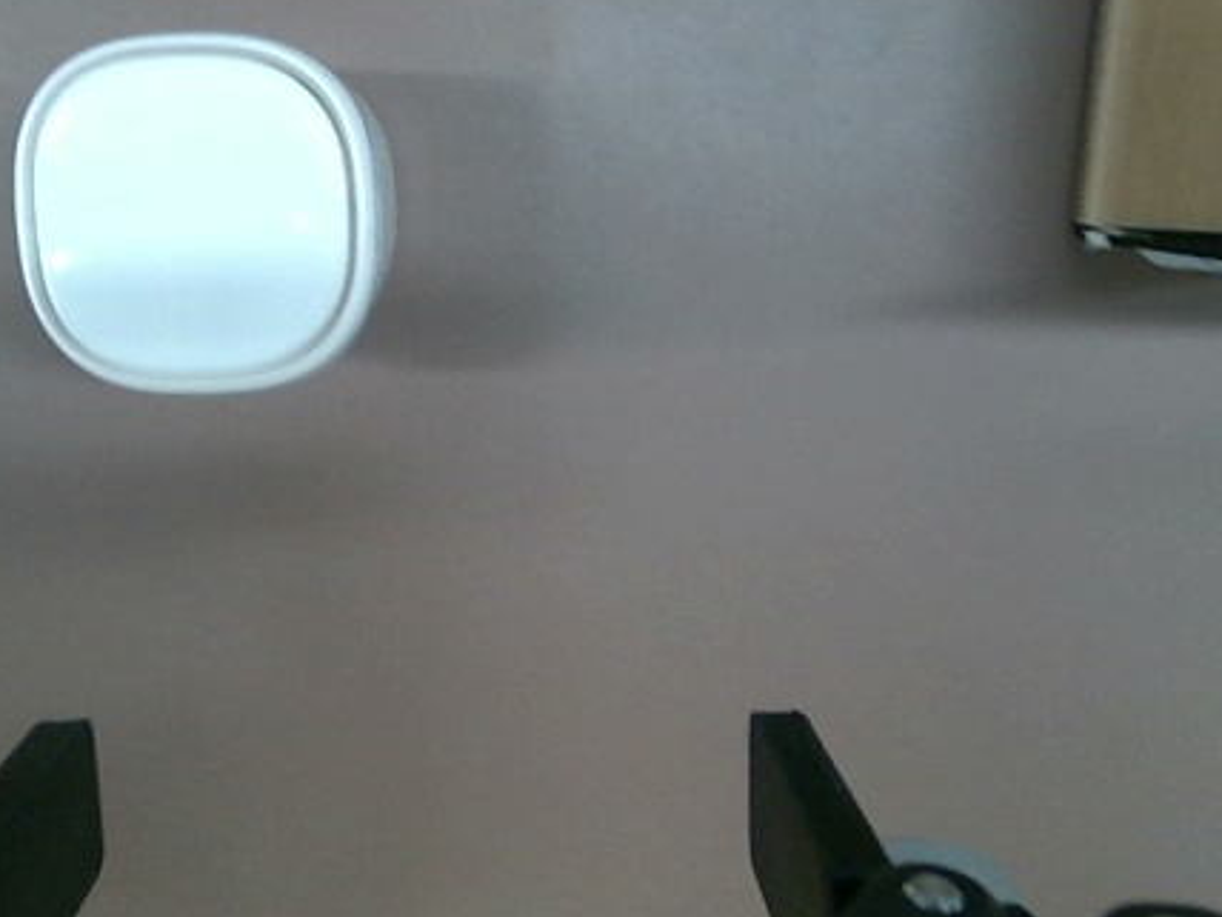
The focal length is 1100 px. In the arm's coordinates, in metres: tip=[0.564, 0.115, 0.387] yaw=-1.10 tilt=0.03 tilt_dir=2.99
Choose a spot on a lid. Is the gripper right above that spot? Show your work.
Lid: at (195, 169)
Going straight down, the gripper lands at: (501, 315)
Gap right in the picture ≈ -0.105 m
Gap up in the picture ≈ 0.075 m
Picture right, in the arm's axes = (cos(yaw), sin(yaw)) = (cos(-1.10), sin(-1.10)) = (0.454, -0.891)
Picture up, in the arm's axes = (-sin(yaw), cos(yaw)) = (0.891, 0.454)
Move = gap right · picture right + gap up · picture up = -0.105 · (0.454, -0.891) + 0.075 · (0.891, 0.454) = (0.019, 0.128) m
New position = tip + move = (0.564, 0.115) + (0.019, 0.128) = (0.583, 0.243) m
Length of the move = √(0.019² + 0.128²) = 0.129 m
Lined up (within 0.02 m)? 0.129 ≥ 0.02, so no
